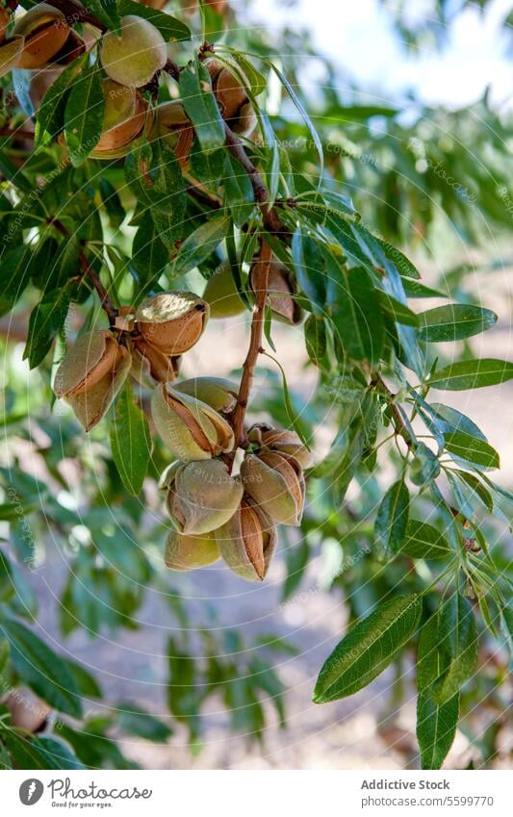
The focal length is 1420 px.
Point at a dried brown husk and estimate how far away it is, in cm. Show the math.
Pixel: (247, 541)
Edge pixels: (244, 495), (249, 580)
Span in pixels = √((249 − 244)² + (580 − 495)²) = 85 px
Actual span ≈ 3.6 cm
Distance from the camera = focal length × actual span ÷ span in pixels = 1420 × 3.6 ÷ 85 = 60.1 cm
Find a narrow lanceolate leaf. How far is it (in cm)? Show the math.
Pixel: (428, 708)
Edge pixels: (428, 620), (436, 768)
Span in pixels = √((436 − 428)² + (768 − 620)²) = 148 px
Actual span ≈ 6.3 cm
Distance from the camera = focal length × actual span ÷ span in pixels = 1420 × 6.3 ÷ 148 = 60.4 cm
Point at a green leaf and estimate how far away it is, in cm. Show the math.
Pixel: (455, 647)
Edge pixels: (447, 701), (461, 595)
Span in pixels = √((461 − 447)² + (701 − 595)²) = 107 px
Actual span ≈ 4.5 cm
Distance from the camera = focal length × actual span ÷ span in pixels = 1420 × 4.5 ÷ 107 = 59.7 cm
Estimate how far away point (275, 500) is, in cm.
59.5
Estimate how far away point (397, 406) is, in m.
0.59
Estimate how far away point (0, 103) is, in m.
0.76
